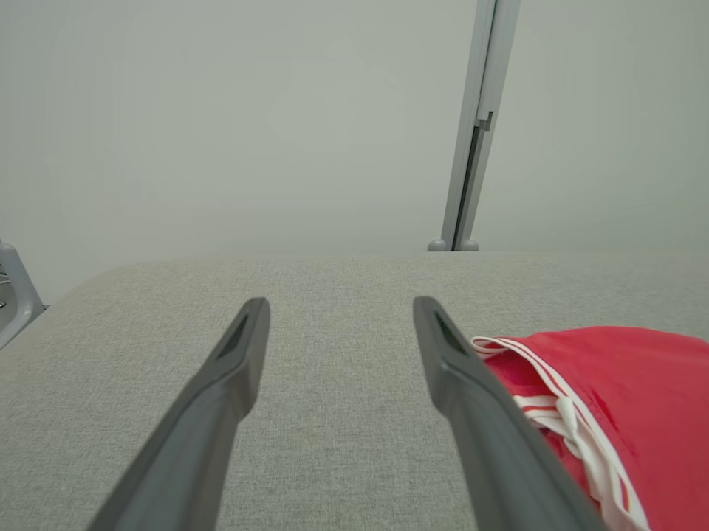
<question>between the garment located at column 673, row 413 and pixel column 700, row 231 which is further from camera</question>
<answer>pixel column 700, row 231</answer>
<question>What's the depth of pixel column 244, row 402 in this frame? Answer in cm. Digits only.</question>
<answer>8.0</answer>
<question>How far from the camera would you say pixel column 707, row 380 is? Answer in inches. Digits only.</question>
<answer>8.8</answer>
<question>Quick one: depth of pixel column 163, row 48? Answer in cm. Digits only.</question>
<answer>62.6</answer>
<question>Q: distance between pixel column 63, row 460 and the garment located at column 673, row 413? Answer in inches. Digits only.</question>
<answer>14.7</answer>
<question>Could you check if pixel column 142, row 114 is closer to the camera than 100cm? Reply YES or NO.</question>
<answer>YES.</answer>
